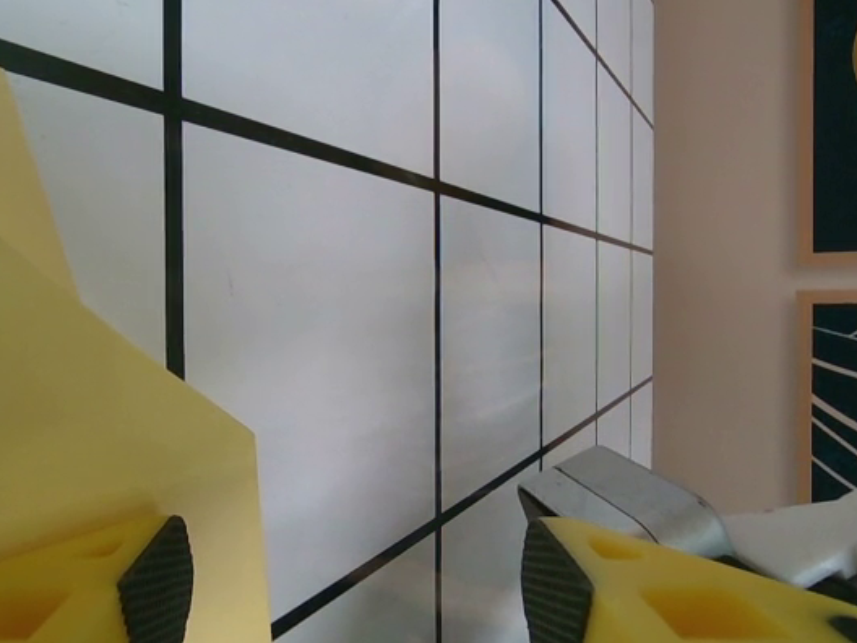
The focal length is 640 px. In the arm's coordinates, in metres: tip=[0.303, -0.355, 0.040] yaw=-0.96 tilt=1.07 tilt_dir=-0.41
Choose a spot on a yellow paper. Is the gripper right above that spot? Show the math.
Yellow paper: pixel (0, 422)
Where the gripper would land: (202, 511)
Offset right in the image ~ -0.035 m
Offset up in the image ~ 0.020 m
Image right, in the arm's axes = (cos(yaw), sin(yaw)) = (cos(-0.96), sin(-0.96)) = (0.574, -0.819)
Image up, in the arm's axes = (-sin(yaw), cos(yaw)) = (0.819, 0.574)
Move = offset right * image right + offset up * image up = -0.035 * (0.574, -0.819) + 0.020 * (0.819, 0.574) = (-0.004, 0.040) m
New position = tip + move = (0.303, -0.355) + (-0.004, 0.040) = (0.299, -0.315) m
Length of the move = sqrt((-0.004)**2 + 0.040**2) = 0.040 m
Lined up (within 0.02 m)? 0.040 >= 0.02, so no
